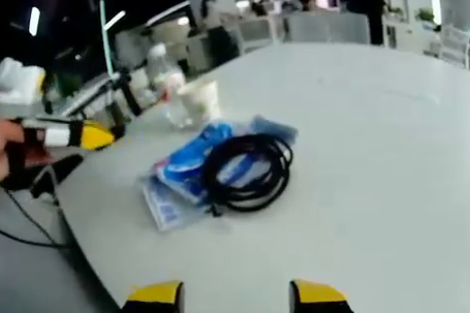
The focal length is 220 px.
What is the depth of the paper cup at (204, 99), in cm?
37.3
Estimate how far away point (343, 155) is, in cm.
24.8
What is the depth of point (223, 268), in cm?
18.7
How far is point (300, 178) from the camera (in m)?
0.24
